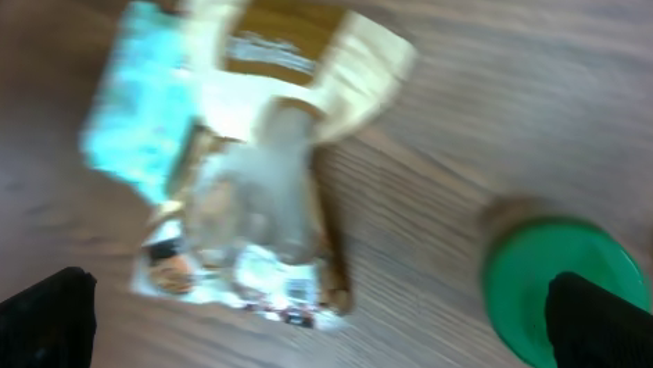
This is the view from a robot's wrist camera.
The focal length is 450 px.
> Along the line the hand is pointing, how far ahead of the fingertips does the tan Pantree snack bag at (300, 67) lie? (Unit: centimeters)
17.5 cm along the approach axis.
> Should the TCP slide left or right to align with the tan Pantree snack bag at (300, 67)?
From what I can see, left.
